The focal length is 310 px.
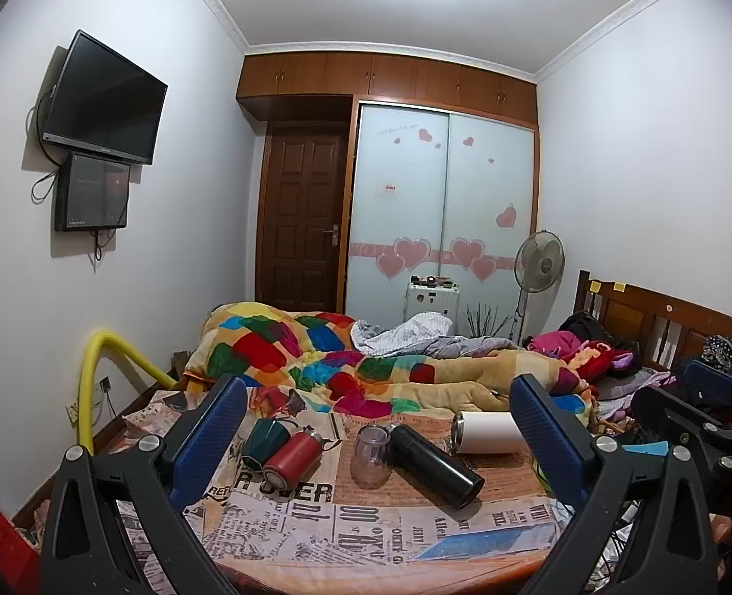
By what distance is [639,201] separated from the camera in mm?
1100

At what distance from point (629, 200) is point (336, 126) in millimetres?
2629

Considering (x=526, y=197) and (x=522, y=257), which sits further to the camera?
(x=526, y=197)

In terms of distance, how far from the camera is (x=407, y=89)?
2098 mm

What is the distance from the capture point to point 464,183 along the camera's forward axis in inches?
89.82

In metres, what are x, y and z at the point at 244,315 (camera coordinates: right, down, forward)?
(-0.471, 0.070, 1.148)

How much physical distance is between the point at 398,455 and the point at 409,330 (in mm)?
815

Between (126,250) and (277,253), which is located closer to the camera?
(126,250)

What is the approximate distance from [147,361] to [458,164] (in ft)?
8.179

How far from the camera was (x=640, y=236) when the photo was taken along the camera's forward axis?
44.10 inches

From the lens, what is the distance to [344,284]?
2430mm

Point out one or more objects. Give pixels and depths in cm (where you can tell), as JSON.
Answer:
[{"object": "black flask", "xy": [436, 464], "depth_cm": 44.8}, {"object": "colourful patchwork quilt", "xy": [327, 352], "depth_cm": 120.1}, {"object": "clear plastic cup", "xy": [371, 456]}, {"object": "standing fan", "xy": [538, 265], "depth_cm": 184.8}, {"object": "dark green cup", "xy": [264, 441], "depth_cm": 48.0}, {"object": "yellow padded rail", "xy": [87, 379]}]

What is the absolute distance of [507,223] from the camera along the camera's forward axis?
2331 mm

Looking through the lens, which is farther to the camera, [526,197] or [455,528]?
[526,197]

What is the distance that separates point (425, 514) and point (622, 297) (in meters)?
1.517

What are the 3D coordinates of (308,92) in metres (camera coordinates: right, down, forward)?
(-0.483, -1.650, 2.113)

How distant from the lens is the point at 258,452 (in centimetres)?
46.1

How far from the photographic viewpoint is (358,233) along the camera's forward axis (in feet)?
7.832
